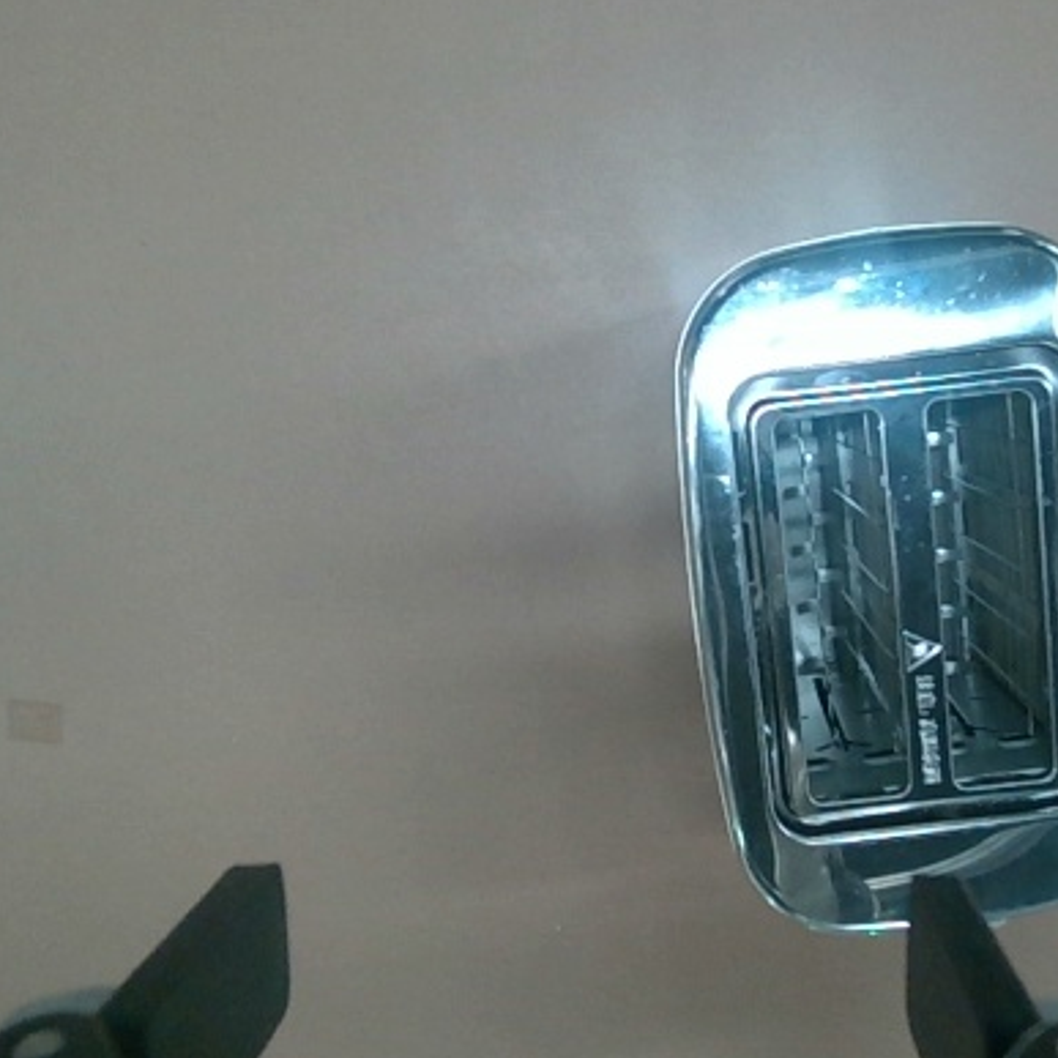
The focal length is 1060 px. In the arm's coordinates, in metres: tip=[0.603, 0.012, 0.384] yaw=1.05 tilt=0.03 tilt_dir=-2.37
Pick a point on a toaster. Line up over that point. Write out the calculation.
Toaster: pixel (911, 578)
Spot straight below the gripper: (666, 545)
Offset right in the picture ≈ 0.089 m
Offset up in the picture ≈ 0.013 m (measured parallel to the ground, though from here the point appears below the landing spot)
Picture right, in the arm's axes = (cos(yaw), sin(yaw)) = (cos(1.05), sin(1.05)) = (0.498, 0.867)
Picture up, in the arm's axes = (-sin(yaw), cos(yaw)) = (-0.867, 0.498)
Move = offset right × picture right + offset up × picture up = 0.089 × (0.498, 0.867) + 0.013 × (-0.867, 0.498) = (0.033, 0.084) m
Goal = tip + move = (0.603, 0.012) + (0.033, 0.084) = (0.636, 0.096) m
Length of the move = √(0.033² + 0.084²) = 0.090 m
Lined up already (within 0.02 m)? 0.090 ≥ 0.02, so no
